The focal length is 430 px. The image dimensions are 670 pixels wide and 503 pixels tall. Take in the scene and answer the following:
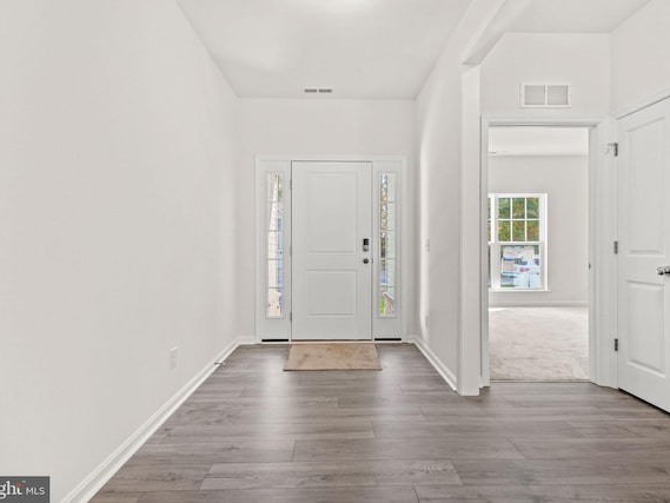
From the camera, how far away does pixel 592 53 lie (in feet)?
10.9

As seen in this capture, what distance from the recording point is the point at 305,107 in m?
4.85

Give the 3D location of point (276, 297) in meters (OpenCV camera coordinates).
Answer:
(-0.68, 0.53, 4.94)

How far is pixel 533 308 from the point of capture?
7.63 m

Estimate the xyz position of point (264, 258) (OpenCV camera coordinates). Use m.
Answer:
(-0.81, 0.08, 4.90)

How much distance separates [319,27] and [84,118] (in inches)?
82.6

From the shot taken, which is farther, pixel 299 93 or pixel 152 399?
pixel 299 93

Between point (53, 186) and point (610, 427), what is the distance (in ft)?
10.3

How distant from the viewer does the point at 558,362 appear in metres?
3.97

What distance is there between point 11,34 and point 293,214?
11.6 ft

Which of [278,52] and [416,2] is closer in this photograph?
[416,2]

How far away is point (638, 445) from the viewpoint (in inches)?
89.4

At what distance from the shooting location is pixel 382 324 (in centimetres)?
492

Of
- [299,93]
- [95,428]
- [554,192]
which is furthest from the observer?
[554,192]

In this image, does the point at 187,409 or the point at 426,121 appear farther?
the point at 426,121

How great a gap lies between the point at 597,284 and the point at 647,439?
4.28 feet

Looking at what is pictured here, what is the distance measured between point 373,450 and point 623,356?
2.19 m

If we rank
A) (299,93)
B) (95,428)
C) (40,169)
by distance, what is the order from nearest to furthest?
(40,169) → (95,428) → (299,93)

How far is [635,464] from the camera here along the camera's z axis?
2.07 m

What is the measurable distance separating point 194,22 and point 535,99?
8.82 feet

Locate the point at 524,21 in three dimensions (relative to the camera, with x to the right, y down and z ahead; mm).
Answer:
(1429, -1729, 3172)

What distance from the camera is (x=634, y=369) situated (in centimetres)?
304

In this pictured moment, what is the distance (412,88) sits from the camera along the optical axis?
4.54 meters
